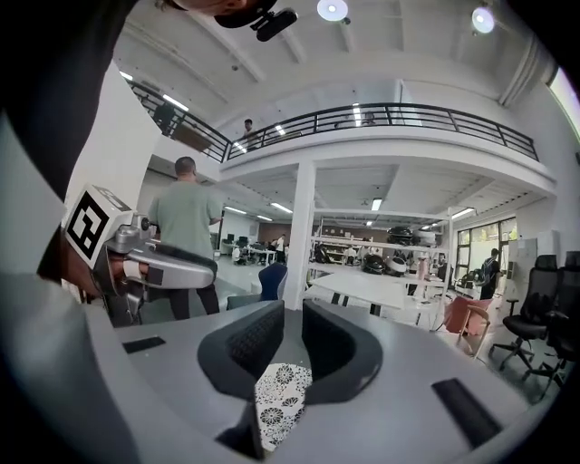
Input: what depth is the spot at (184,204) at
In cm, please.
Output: 95.2
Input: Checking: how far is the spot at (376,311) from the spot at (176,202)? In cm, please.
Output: 178.2
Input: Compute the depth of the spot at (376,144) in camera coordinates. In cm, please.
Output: 142.4
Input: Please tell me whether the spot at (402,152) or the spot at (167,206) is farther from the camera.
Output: spot at (402,152)
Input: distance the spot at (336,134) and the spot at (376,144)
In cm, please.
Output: 55.5
